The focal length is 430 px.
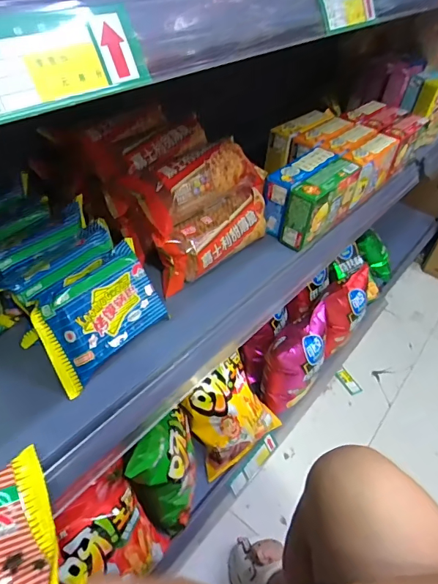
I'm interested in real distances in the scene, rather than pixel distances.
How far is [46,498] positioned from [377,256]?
0.95 metres

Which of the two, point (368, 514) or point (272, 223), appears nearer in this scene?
point (368, 514)

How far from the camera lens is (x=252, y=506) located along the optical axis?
88.8cm

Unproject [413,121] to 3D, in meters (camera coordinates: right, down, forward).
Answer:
(0.345, -0.302, 0.770)

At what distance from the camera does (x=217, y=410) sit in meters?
0.72

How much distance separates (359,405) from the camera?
1060mm

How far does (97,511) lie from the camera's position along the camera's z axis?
0.53m

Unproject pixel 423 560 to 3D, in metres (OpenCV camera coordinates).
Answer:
(0.161, 0.212, 0.341)

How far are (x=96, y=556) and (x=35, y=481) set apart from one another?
29.7 cm

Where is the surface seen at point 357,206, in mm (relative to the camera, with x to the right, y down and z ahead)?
(232, -143, 727)

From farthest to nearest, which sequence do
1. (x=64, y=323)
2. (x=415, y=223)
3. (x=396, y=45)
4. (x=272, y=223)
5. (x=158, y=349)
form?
(x=415, y=223), (x=396, y=45), (x=272, y=223), (x=158, y=349), (x=64, y=323)

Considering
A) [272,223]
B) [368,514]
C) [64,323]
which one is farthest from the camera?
[272,223]

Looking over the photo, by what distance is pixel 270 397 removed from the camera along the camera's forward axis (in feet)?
2.63

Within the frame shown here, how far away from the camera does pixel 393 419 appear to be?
102.7cm

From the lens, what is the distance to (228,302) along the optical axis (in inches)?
22.36

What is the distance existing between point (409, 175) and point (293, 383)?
467 millimetres

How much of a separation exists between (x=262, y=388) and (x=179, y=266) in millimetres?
379

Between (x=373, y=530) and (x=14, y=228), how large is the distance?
467mm

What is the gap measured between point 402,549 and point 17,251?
0.46m

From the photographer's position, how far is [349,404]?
1065 mm

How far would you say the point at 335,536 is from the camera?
1.235 feet

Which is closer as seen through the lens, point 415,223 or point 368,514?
point 368,514

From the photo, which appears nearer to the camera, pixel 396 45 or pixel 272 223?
pixel 272 223
